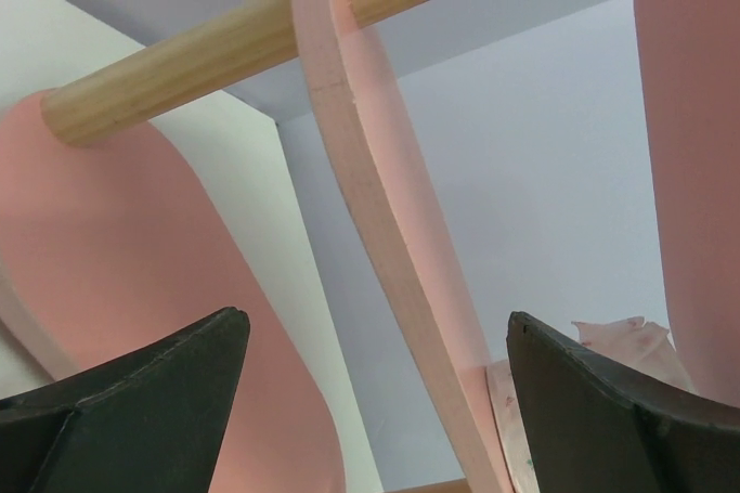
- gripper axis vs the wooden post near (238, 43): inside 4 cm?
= No.
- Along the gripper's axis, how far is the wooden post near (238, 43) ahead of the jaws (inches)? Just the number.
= 5.1
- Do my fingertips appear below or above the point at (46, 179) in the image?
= Below.
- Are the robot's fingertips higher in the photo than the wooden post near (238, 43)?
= No.
